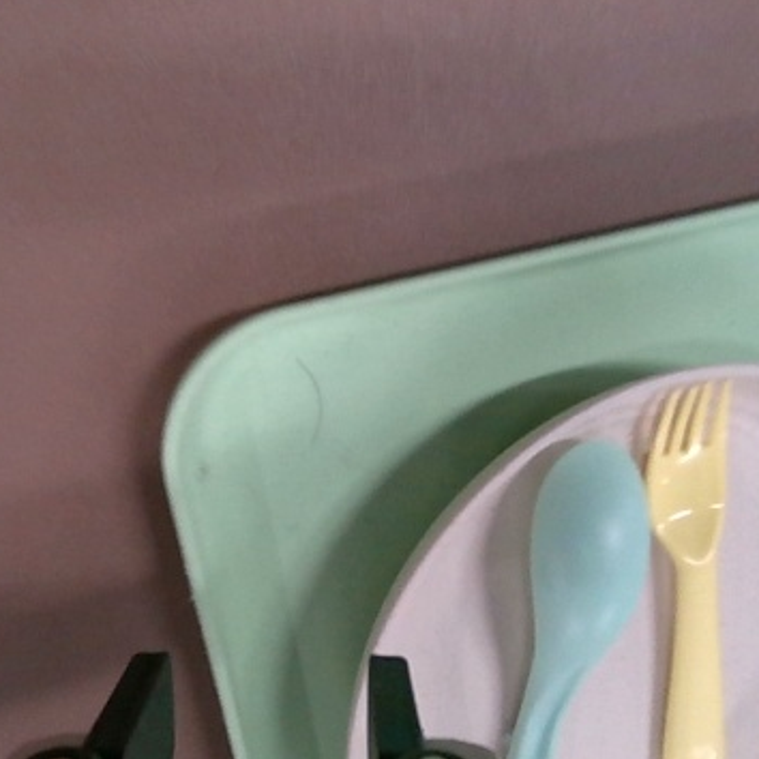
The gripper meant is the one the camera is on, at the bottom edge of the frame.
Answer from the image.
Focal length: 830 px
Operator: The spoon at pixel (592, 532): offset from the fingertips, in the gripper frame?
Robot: 8.3 cm to the right, 2.9 cm up and 5.8 cm forward
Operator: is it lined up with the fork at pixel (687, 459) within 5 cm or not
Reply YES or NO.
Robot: NO
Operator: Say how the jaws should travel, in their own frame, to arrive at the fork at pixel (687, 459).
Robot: 11.4 cm to the right, 4.6 cm up and 7.5 cm forward
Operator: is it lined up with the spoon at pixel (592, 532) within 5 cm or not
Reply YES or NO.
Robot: NO
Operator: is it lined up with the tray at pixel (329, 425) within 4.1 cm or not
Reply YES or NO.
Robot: NO
